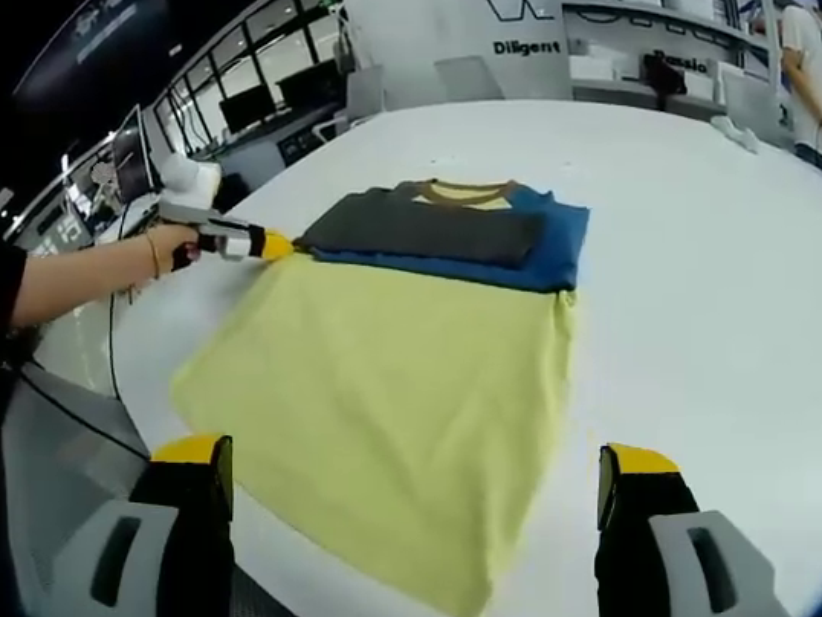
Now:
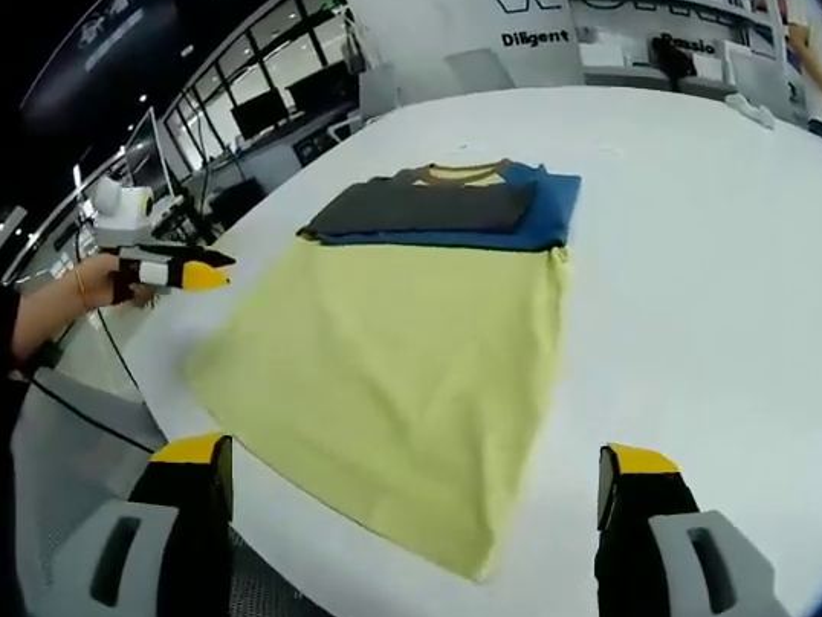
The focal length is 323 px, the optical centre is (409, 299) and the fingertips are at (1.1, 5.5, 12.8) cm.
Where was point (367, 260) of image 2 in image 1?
[363, 283]
